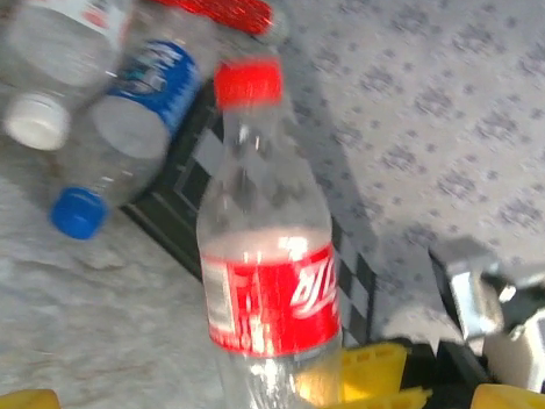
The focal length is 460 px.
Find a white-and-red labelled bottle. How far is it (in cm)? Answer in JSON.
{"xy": [265, 217], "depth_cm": 19.7}
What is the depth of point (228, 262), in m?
0.20
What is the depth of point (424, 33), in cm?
60.3
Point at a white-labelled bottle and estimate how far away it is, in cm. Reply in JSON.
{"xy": [69, 26], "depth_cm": 28.0}
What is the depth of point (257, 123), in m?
0.20
